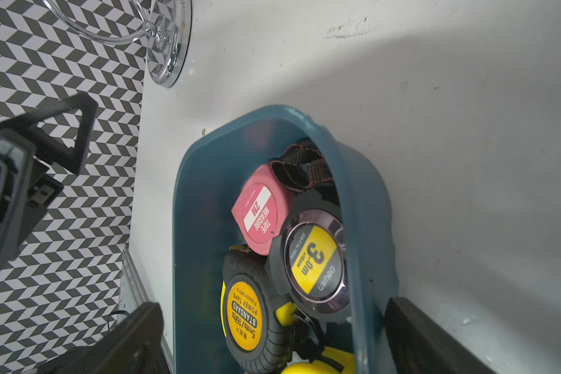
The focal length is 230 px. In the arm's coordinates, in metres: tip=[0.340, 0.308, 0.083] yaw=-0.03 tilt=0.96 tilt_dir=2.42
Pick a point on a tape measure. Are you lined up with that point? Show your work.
Tape measure: pixel (315, 264)
Where the gripper would land if lowered straight down: (320, 283)
Error right in the image ≈ -0.002 m
Error up in the image ≈ 0.009 m
Image right, in the arm's axes = (cos(yaw), sin(yaw)) = (cos(-0.03), sin(-0.03)) = (1.000, -0.030)
Image up, in the arm's axes = (-sin(yaw), cos(yaw)) = (0.030, 1.000)
Move = error right · image right + error up · image up = -0.002 · (1.000, -0.030) + 0.009 · (0.030, 1.000) = (-0.002, 0.009) m
Goal = tip + move = (0.340, 0.308) + (-0.002, 0.009) = (0.338, 0.317) m
Distance to move = √((-0.002)² + 0.009²) = 0.009 m
Lined up (within 0.02 m)? 0.009 < 0.02, so yes
